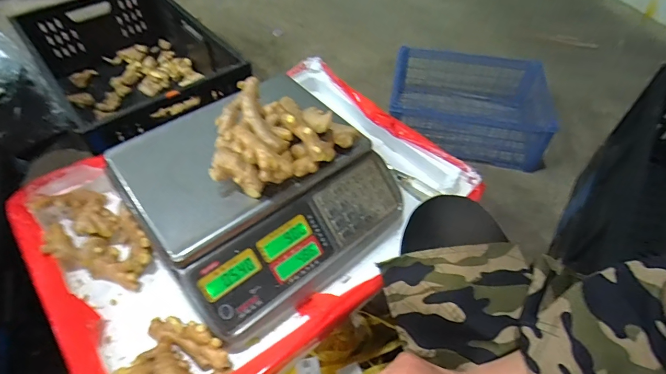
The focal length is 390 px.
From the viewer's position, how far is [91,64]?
1.178m

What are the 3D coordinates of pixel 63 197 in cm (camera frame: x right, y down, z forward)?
(-40.6, 1.5, 58.3)

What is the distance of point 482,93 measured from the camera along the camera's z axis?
119.7 cm

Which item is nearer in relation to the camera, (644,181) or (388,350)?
(388,350)

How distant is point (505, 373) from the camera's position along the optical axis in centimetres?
34.8

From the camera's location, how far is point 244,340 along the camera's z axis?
476 millimetres

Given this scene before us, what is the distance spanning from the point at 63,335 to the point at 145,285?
11.0 centimetres

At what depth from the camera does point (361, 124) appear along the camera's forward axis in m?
0.746

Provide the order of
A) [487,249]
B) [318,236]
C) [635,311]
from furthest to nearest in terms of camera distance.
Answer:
[318,236] → [487,249] → [635,311]

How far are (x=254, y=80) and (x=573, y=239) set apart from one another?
0.634 meters

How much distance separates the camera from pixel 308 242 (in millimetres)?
528

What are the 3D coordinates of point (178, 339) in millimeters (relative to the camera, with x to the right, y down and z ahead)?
(-187, 185, 468)

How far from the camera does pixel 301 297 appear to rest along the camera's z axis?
1.699 feet

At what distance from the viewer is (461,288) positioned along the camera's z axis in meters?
0.408

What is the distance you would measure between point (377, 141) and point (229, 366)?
17.97 inches

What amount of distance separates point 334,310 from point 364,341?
0.291m

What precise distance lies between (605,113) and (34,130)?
155.0cm

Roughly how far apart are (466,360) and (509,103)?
95.6 cm

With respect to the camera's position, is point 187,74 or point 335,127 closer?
point 335,127

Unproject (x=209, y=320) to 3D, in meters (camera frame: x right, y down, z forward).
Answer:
(-0.146, 0.159, 0.458)

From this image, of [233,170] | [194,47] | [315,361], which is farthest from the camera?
[194,47]

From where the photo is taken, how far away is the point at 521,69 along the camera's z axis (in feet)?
3.583

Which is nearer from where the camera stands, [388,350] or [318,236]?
[318,236]
